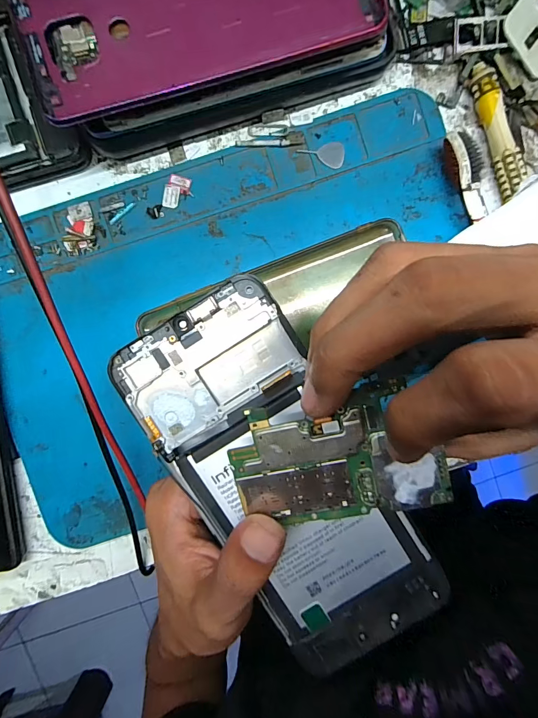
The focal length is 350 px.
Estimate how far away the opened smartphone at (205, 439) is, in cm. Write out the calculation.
Edges: (215, 288), (432, 616)
Physical size across the view ≈ 16.0 cm
Size in the image = √((432 − 215)² + (616 − 288)²) = 393 px
Depth = focal length × physical size / size in the image = 350 × 16.0 / 393 = 14.2 cm
